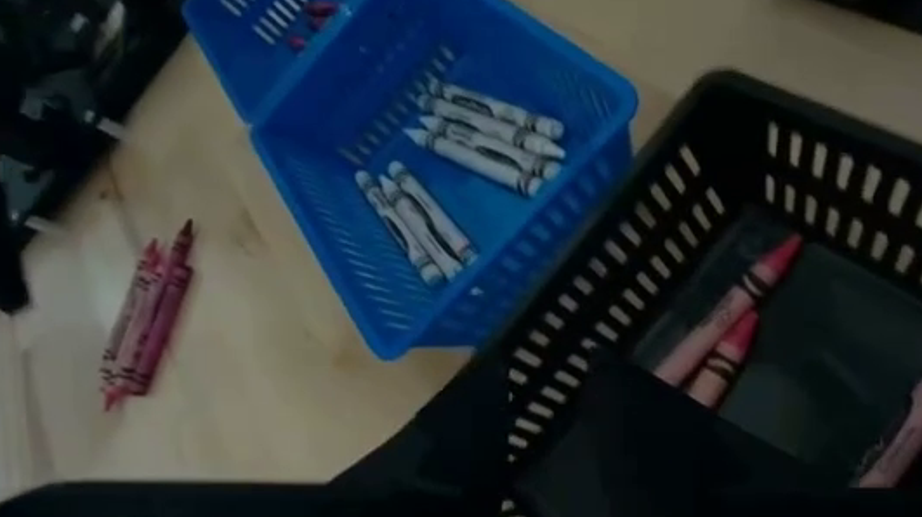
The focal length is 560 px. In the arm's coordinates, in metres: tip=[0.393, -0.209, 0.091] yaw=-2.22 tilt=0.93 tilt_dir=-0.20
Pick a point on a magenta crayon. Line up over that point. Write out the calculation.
Magenta crayon: pixel (712, 382)
Spot straight below the gripper: (676, 441)
Gap right in the image ~ 0.014 m
Gap up in the image ~ 0.016 m
Image right, in the arm's axes = (cos(yaw), sin(yaw)) = (cos(-2.22), sin(-2.22)) = (-0.605, -0.797)
Image up, in the arm's axes = (-sin(yaw), cos(yaw)) = (0.797, -0.605)
Move = gap right * image right + gap up * image up = 0.014 * (-0.605, -0.797) + 0.016 * (0.797, -0.605) = (0.004, -0.021) m
Target = tip + move = (0.393, -0.209) + (0.004, -0.021) = (0.397, -0.230) m
Distance to move = sqrt(0.004**2 + (-0.021)**2) = 0.021 m
Lined up already (within 0.02 m)? 0.021 >= 0.02, so no
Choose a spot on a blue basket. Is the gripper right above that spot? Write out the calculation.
Blue basket: pixel (434, 26)
Spot straight below the gripper: (676, 441)
Gap right in the image ~ -0.076 m
Gap up in the image ~ 0.192 m
Image right, in the arm's axes = (cos(yaw), sin(yaw)) = (cos(-2.22), sin(-2.22)) = (-0.605, -0.797)
Image up, in the arm's axes = (-sin(yaw), cos(yaw)) = (0.797, -0.605)
Move = gap right * image right + gap up * image up = -0.076 * (-0.605, -0.797) + 0.192 * (0.797, -0.605) = (0.199, -0.056) m
Target = tip + move = (0.393, -0.209) + (0.199, -0.056) = (0.592, -0.265) m
Distance to move = sqrt(0.199**2 + (-0.056)**2) = 0.207 m
Lined up (within 0.02 m)? 0.207 >= 0.02, so no
